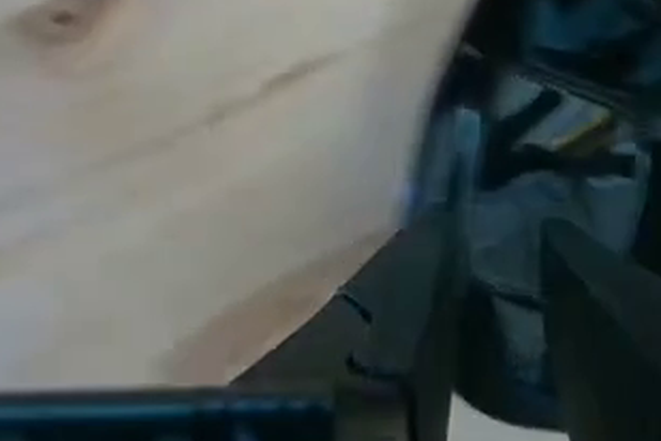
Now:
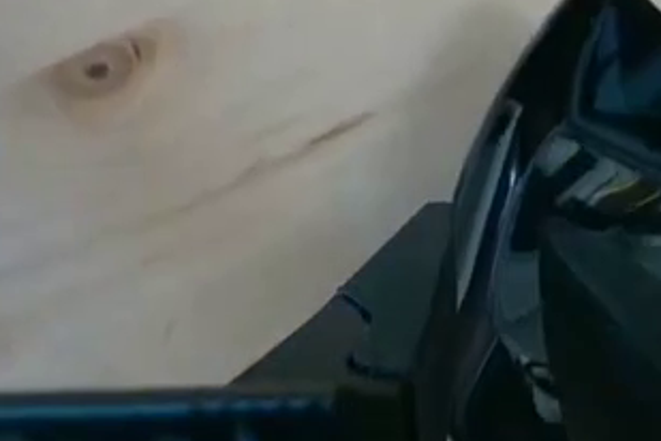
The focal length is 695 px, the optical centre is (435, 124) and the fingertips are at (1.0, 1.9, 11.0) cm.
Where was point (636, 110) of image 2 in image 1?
[588, 47]
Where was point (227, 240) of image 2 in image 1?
[198, 180]
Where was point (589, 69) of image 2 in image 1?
[538, 11]
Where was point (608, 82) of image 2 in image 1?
[559, 22]
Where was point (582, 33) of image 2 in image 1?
out of view
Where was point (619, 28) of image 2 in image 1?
out of view
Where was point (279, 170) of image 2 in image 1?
[246, 110]
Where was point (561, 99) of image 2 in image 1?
[514, 40]
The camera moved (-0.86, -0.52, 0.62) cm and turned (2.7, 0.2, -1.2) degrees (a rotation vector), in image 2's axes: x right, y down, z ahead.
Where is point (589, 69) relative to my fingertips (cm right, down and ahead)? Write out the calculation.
In image 1: (538, 11)
Lens distortion: small
Without the rotation = (538, 11) rotated by (-2.7, -0.2, 1.2) degrees = (537, 47)
Parallax in x = 537 - 589 = -52 px
Pixels from centre = 537 - 435 = 102 px
Depth = (focal length × move right - pixels from centre × move ahead) / parallax = (695 × (-0.86) - 102 × 0.62) / (-52) = (-597.7 - 63.24) / (-52) = -660.94 / (-52) = 12.7 cm
Right of the camera = (x - centre x) × depth / focal length = (589 - 435) × 12.7 / 695 = 2.8 cm
Down from the camera = (y - centre y) × depth / focal length = (69 - 124) × 12.7 / 695 = -1.0 cm
Offset = (right, down, depth) - fingertips = (2.8, -1.0, 12.7) - (1.0, 1.9, 11.0) = (1.8, -2.9, 1.7) cm
Between the fingers? no
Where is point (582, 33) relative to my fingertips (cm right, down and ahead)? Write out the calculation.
In image 1: out of view, so can't triangulate
Depth by eye ≈ 12.1 cm
Right of the camera = (x - centre x) × depth / focal length = (582 - 435) × 12.1 / 695 = 2.6 cm
Down from the camera = (y - centre y) × depth / focal length = (33 - 124) × 12.1 / 695 = -1.6 cm
Offset = (right, down, depth) - fingertips = (2.6, -1.6, 12.1) - (1.0, 1.9, 11.0) = (1.6, -3.5, 1.1) cm
Between the fingers? no
